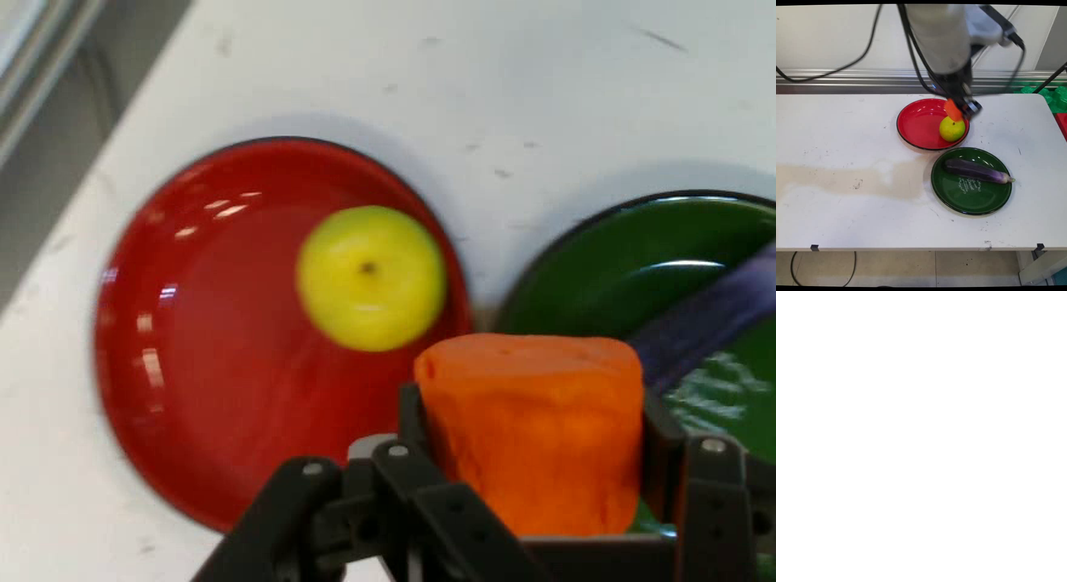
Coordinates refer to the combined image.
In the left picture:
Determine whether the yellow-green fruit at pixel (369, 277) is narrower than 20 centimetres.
Yes
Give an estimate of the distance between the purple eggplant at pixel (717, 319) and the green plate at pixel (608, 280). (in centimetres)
Approximately 6.8 centimetres
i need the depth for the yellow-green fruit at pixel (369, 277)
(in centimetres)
Approximately 40.2 centimetres
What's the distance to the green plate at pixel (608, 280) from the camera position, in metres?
Approximately 0.424 metres
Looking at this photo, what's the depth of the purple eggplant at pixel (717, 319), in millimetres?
Approximately 371 millimetres
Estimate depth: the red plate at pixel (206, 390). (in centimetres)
Approximately 47.2 centimetres
